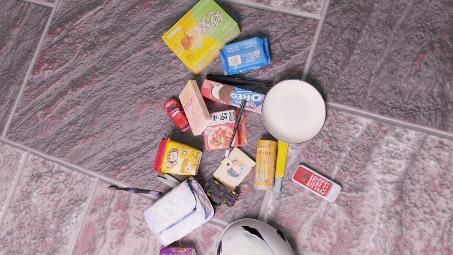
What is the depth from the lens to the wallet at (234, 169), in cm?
99.3
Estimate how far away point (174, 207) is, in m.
0.92
